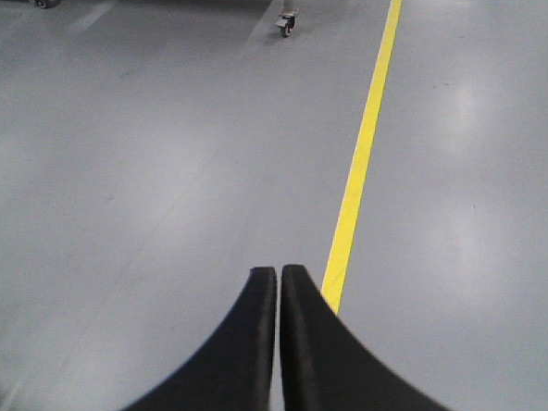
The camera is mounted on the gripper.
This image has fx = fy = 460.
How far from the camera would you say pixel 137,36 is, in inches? approx. 90.0 in
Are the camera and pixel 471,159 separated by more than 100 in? no
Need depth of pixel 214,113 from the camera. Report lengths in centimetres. approx. 182.0 cm
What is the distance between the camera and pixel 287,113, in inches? approx. 70.9 in
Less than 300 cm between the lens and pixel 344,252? yes
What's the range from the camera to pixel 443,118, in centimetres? approx. 173.9 cm
